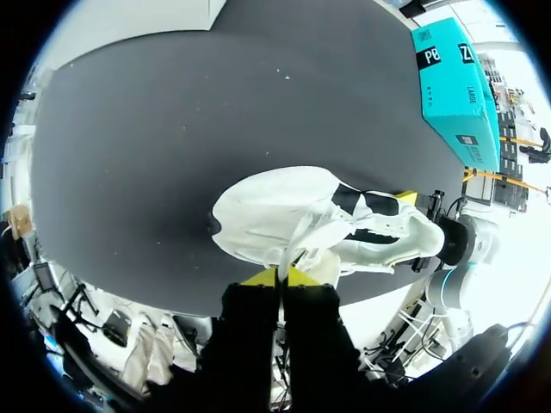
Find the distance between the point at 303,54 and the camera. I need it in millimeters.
Maybe 178 mm.
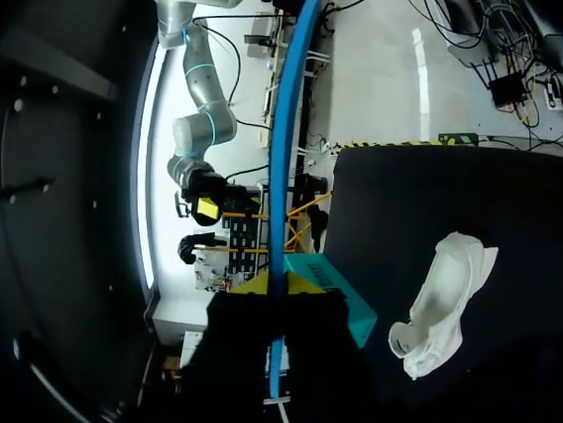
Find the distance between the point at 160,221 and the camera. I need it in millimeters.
Maybe 2896 mm.
